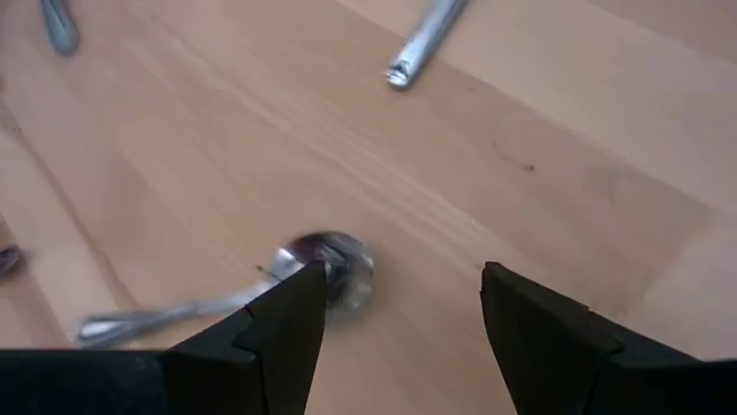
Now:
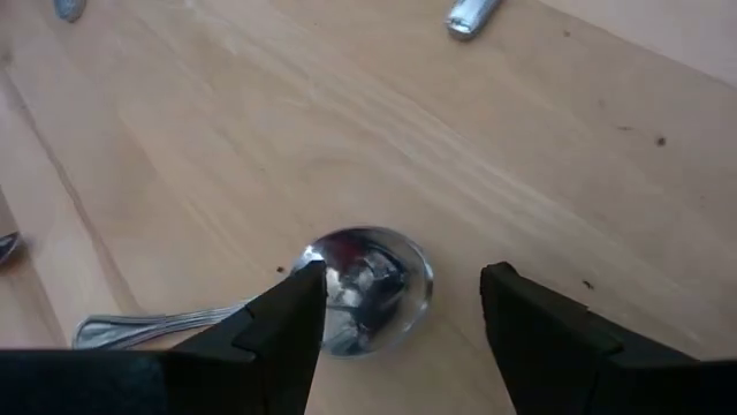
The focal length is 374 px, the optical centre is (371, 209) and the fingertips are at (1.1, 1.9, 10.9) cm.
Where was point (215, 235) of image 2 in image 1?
[203, 241]
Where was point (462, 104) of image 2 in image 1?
[398, 138]
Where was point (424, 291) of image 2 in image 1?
[366, 277]
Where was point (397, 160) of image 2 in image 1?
[350, 180]
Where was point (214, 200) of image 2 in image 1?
[201, 211]
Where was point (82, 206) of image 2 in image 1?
[80, 221]
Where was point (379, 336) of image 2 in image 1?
[336, 312]
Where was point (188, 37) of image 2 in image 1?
[176, 74]
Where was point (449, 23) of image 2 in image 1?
[389, 76]
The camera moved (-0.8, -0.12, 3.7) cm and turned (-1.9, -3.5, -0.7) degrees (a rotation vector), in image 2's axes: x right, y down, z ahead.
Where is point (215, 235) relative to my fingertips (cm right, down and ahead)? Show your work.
In image 1: (203, 241)
Lens distortion: small
Without the rotation = (203, 241) rotated by (1.9, 3.5, 0.7) degrees = (230, 226)
Parallax in x = 230 - 215 = 15 px
Pixels from centre = 230 - 371 = -141 px
Depth = (focal length * move right - pixels from centre * move ahead) / parallax = (374 * (-0.8) - (-141) * 3.7) / 15 = (-299.2 - (-521.7)) / 15 = 222.5 / 15 = 14.8 cm
Right of the camera = (x - centre x) * depth / focal length = (215 - 371) * 14.8 / 374 = -6.2 cm
Down from the camera = (y - centre y) * depth / focal length = (235 - 209) * 14.8 / 374 = 1.0 cm
From the fingertips = (right, down, depth) - fingertips = (-6.2, 1.0, 14.8) - (1.1, 1.9, 10.9) = (-7.3, -0.9, 3.9) cm
Is that point where the fingertips would close? no
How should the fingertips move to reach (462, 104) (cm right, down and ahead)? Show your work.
In image 1: (398, 138)
Lens distortion: small
Without the rotation = (398, 138) rotated by (1.9, 3.5, 0.7) degrees = (422, 125)
Parallax in x = 422 - 462 = -40 px
Pixels from centre = 422 - 371 = 51 px
Depth = (focal length * move right - pixels from centre * move ahead) / parallax = (374 * (-0.8) - 51 * 3.7) / (-40) = (-299.2 - 188.7) / (-40) = -487.9 / (-40) = 12.2 cm
Right of the camera = (x - centre x) * depth / focal length = (462 - 371) * 12.2 / 374 = 3.0 cm
Down from the camera = (y - centre y) * depth / focal length = (104 - 209) * 12.2 / 374 = -3.4 cm
From the fingertips = (right, down, depth) - fingertips = (3.0, -3.4, 12.2) - (1.1, 1.9, 10.9) = (1.9, -5.3, 1.3) cm
Is that point where the fingertips would close? no
